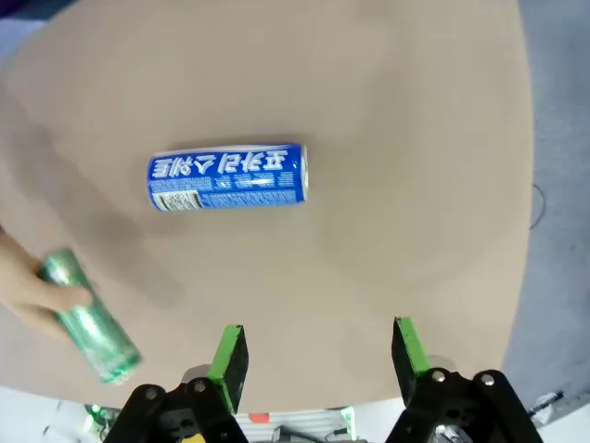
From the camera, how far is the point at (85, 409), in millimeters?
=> 636 mm
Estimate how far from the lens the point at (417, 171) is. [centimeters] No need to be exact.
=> 28 cm
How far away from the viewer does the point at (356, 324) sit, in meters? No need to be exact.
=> 0.36 m
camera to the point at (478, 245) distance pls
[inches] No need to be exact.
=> 12 in
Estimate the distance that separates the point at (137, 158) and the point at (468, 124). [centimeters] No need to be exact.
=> 30 cm
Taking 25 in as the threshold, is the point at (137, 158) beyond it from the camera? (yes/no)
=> no
